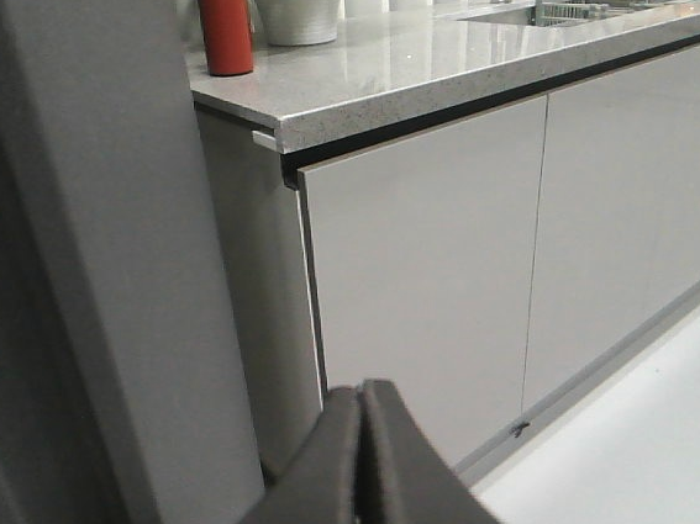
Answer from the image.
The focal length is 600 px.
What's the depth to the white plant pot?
42.4 inches

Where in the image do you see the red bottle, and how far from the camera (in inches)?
[225, 22], 33.9 inches

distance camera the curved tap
Not visible

